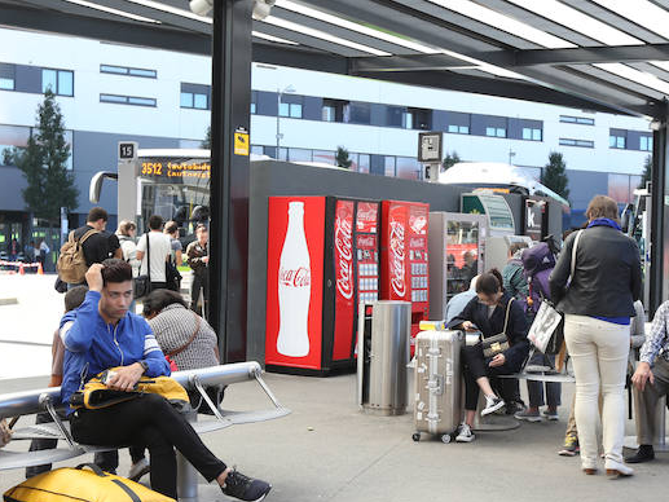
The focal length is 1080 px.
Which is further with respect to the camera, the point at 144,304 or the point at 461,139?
the point at 461,139

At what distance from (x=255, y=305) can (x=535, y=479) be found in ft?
19.5

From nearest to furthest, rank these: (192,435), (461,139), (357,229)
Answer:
(192,435) → (357,229) → (461,139)

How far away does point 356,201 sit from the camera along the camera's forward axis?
1237cm

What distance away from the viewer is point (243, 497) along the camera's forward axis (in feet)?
18.8

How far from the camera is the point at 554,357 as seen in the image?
9.07 metres

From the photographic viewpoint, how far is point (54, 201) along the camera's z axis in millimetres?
50249

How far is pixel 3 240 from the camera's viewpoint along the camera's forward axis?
5102cm

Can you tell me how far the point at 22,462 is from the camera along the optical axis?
4.92m

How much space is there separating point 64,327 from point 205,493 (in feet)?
4.39

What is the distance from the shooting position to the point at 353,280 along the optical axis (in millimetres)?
12279

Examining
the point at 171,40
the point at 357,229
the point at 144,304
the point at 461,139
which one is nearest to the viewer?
the point at 144,304

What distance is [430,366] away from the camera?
27.0ft

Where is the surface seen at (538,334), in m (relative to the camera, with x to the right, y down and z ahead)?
(1.56, 0.64, 8.14)

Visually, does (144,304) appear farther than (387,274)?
No

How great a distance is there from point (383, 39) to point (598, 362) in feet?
30.0

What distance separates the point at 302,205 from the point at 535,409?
3946mm

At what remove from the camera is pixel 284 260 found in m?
12.2

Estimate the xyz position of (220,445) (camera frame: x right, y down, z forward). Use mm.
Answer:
(-817, 1400, 7771)

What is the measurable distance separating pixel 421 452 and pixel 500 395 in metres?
1.85

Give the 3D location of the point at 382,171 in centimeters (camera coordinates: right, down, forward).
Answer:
(270, -446, 6070)

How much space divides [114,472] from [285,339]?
5.87m
